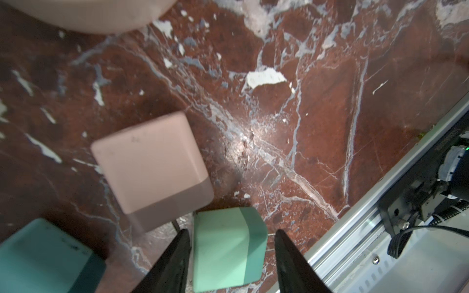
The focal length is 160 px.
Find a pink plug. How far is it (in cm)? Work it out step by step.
Location: (152, 165)
Edge pixels: (135, 125), (173, 220)
Apparent span = √((173 - 135)² + (220 - 125)²) = 102 px
Physical span ≈ 4.6 cm
Distance = focal length · physical span / apparent span = 160 · 4.6 / 102 = 7.2 cm
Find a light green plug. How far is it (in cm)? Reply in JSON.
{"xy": [228, 248], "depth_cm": 9.7}
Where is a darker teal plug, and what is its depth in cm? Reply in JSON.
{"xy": [46, 256], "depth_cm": 7.6}
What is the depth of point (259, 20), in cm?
9.5
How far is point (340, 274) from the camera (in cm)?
18.7
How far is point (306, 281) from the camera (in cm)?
6.0
